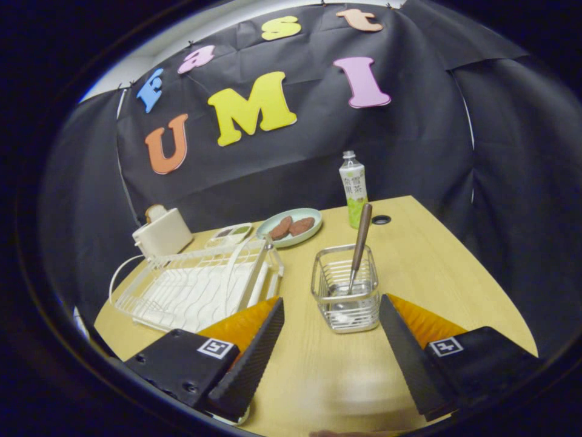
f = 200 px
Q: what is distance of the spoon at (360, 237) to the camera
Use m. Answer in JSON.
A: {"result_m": 0.216}
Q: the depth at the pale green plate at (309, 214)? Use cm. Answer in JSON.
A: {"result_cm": 61.5}
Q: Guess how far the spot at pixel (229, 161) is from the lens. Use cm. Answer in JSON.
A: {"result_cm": 74.4}
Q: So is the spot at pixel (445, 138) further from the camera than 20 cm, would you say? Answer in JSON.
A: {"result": true}
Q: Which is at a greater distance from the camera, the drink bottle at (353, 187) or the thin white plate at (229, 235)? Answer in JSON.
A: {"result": "thin white plate"}
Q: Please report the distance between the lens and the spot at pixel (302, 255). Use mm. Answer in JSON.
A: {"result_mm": 435}
